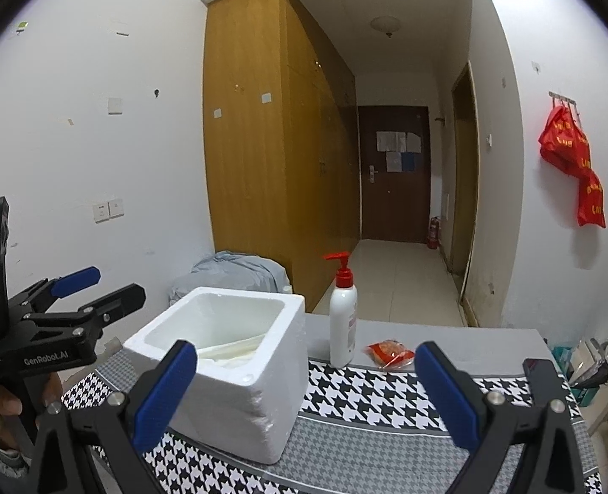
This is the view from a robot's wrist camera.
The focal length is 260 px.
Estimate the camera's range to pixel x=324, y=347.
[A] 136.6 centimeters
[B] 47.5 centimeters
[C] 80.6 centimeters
B
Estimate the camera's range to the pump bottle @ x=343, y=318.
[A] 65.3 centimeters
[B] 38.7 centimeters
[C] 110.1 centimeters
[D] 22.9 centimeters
B
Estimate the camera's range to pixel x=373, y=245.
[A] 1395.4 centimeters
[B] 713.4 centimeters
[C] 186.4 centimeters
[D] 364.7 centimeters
D
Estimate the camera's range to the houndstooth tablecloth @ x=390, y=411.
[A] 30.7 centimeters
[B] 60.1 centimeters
A
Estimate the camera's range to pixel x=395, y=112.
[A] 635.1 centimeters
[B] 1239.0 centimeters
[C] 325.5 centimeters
C
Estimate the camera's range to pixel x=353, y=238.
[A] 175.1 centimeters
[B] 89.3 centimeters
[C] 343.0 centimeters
C
